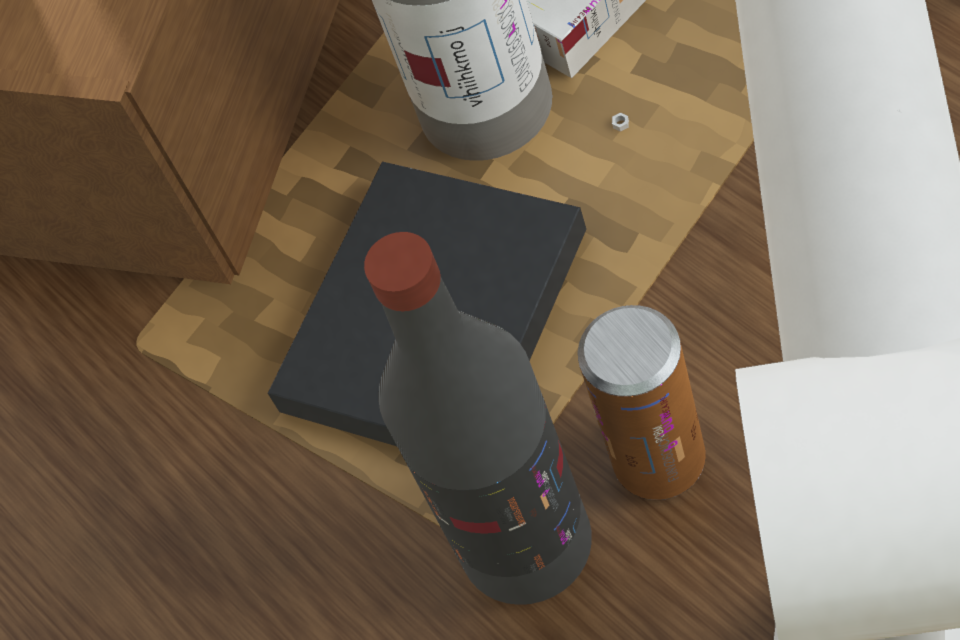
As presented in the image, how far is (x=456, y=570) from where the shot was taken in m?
1.07

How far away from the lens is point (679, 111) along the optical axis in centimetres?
119.9

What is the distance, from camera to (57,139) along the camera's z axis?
1094mm

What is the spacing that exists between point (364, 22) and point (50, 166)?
0.874 feet

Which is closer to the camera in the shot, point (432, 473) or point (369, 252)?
point (369, 252)

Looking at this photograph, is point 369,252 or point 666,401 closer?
point 369,252

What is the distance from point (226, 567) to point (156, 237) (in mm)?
213

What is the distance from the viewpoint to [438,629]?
3.468ft

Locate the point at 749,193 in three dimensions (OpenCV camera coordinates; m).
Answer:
(0.164, -0.077, 1.160)

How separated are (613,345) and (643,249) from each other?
193mm

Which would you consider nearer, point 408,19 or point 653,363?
point 653,363

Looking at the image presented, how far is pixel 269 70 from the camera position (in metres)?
1.21

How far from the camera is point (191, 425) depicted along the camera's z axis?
1.16 meters

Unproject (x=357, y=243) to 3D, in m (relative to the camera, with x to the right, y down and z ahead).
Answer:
(-0.075, -0.047, 1.166)

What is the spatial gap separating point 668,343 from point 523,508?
111 mm

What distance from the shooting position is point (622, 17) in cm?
123.7

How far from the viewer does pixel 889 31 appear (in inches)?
24.11

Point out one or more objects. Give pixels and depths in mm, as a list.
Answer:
- bottle (476, 433): 888 mm
